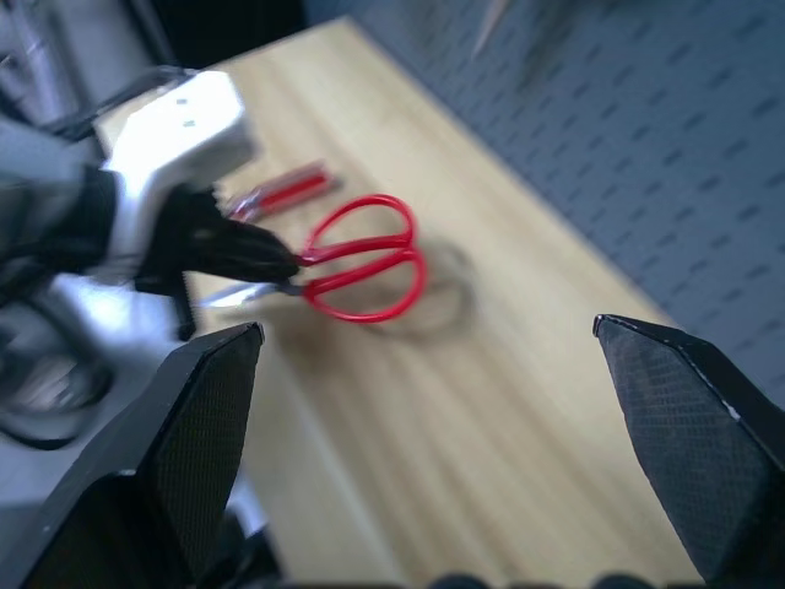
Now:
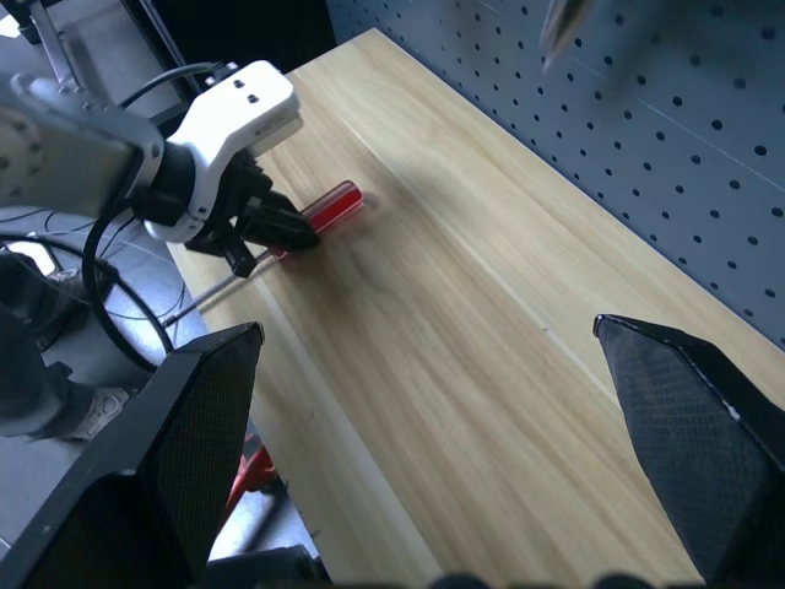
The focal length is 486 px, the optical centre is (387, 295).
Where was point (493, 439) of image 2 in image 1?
[411, 379]
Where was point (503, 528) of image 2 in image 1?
[411, 454]
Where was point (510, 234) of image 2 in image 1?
[446, 206]
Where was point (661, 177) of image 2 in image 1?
[575, 157]
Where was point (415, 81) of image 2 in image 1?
[376, 68]
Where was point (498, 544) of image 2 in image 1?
[405, 467]
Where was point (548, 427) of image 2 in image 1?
[461, 370]
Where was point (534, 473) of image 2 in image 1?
[443, 408]
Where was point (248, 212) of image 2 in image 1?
moved
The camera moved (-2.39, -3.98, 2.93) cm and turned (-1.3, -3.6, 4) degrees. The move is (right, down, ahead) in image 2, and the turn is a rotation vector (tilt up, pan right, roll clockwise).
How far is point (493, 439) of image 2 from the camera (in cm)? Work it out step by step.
Same point in image 1: (411, 379)
Lens distortion: small
Corrected for the turn = (411, 379) rotated by (1.3, 3.6, -4) degrees = (447, 365)
Shift in y = 365 − 439 = -74 px
Pixels from centre = 365 − 295 = 70 px
Depth = (focal length × move down − pixels from centre × move ahead) ÷ shift = (486 × (-3.98) − 70 × 2.93) ÷ (-74) = (-1934.28 − 205.1) ÷ (-74) = -2139.38 ÷ (-74) = 28.9 cm
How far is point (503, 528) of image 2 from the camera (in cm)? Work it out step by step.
Same point in image 1: (411, 454)
Lens distortion: small
Corrected for the turn = (411, 454) rotated by (1.3, 3.6, -4) degrees = (452, 440)
Shift in y = 440 − 528 = -88 px
Pixels from centre = 440 − 295 = 145 px
Depth = (focal length × move down − pixels from centre × move ahead) ÷ shift = (486 × (-3.98) − 145 × 2.93) ÷ (-88) = (-1934.28 − 424.85) ÷ (-88) = -2359.13 ÷ (-88) = 26.8 cm
